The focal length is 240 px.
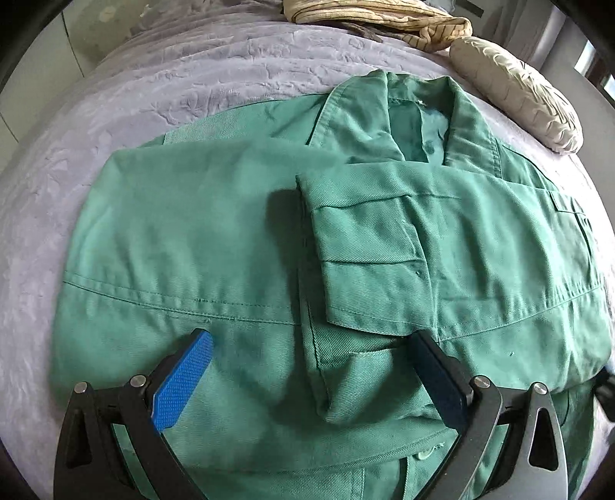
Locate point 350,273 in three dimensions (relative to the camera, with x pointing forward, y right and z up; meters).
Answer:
(0.114, 0.020, -0.007)

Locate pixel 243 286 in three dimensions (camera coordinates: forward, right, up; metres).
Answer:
(0.117, -0.033, -0.014)

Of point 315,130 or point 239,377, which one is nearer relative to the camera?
point 239,377

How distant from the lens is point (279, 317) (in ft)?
0.373

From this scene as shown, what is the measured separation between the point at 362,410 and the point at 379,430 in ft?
0.069

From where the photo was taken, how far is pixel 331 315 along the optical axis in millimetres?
107

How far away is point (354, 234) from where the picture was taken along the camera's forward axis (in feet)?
0.390

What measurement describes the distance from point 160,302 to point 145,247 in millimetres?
37

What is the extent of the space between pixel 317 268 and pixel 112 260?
0.130 m

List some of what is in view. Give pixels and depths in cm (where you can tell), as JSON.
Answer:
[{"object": "lilac bedspread", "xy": [161, 84], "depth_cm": 19.3}, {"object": "large green work jacket", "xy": [238, 246], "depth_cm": 12.4}, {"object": "striped tan cloth", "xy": [377, 19]}, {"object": "beige pillow", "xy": [518, 92]}]

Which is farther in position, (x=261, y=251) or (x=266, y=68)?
(x=266, y=68)

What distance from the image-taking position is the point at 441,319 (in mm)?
114

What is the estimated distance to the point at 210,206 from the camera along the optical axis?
0.426 feet

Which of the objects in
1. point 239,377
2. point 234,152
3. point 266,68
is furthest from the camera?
point 266,68

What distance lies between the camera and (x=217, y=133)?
5.95 inches

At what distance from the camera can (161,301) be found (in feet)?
0.363

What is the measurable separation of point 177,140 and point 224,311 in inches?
5.52

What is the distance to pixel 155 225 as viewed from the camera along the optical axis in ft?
0.407
